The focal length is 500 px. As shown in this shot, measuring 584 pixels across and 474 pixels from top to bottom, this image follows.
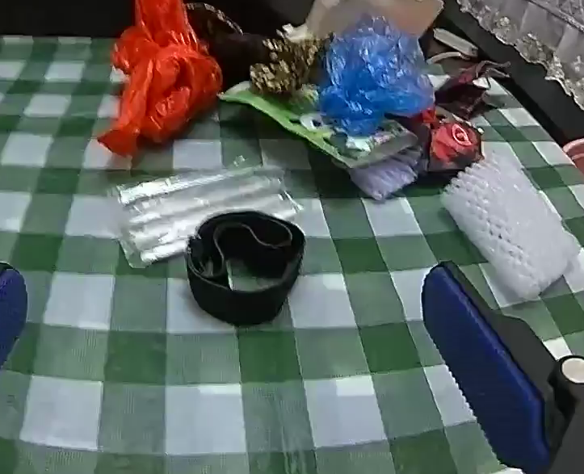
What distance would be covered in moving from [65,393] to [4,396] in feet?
0.090

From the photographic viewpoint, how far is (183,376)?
0.208 metres

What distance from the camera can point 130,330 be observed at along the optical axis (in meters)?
0.219

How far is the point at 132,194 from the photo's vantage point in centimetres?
28.4

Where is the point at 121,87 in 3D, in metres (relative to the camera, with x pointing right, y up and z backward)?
(-0.137, 0.118, -0.369)

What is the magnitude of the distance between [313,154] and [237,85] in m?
0.086

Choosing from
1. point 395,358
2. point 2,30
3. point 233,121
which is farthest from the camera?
point 2,30

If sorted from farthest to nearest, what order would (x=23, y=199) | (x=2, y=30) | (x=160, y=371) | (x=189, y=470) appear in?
1. (x=2, y=30)
2. (x=23, y=199)
3. (x=160, y=371)
4. (x=189, y=470)

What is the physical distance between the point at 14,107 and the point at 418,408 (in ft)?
1.113

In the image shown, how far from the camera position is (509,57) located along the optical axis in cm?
113.1

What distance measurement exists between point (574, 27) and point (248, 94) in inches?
34.45

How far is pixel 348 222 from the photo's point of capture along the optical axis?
11.63 inches

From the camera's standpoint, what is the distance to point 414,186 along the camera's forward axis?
32.8cm

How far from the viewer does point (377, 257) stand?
0.909 feet

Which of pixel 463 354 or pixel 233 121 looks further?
pixel 233 121

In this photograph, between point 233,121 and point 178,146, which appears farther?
point 233,121

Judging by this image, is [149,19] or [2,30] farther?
[2,30]

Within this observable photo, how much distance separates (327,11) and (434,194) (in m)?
0.148

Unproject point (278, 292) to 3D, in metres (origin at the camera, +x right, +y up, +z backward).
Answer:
(-0.006, -0.026, -0.227)

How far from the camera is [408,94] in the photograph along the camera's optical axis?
288mm

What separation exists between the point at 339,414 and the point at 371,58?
205 millimetres

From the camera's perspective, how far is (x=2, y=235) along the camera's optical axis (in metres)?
0.241

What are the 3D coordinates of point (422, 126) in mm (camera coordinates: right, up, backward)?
(93, 74, -335)
